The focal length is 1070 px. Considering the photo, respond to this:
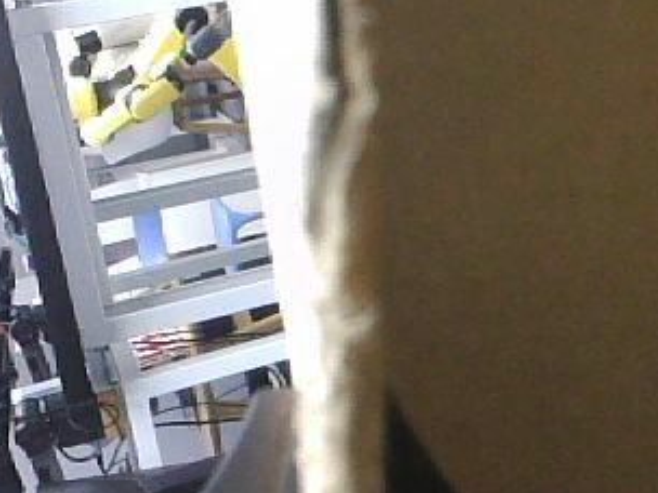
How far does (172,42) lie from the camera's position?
3.075 meters

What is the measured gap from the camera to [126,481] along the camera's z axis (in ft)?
4.316

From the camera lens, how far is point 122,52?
130.25 inches

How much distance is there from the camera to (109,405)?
1633 millimetres

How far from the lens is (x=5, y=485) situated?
4.970 feet

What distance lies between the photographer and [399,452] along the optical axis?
100 mm

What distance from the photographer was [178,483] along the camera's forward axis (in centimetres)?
130.6

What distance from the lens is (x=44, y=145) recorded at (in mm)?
1567
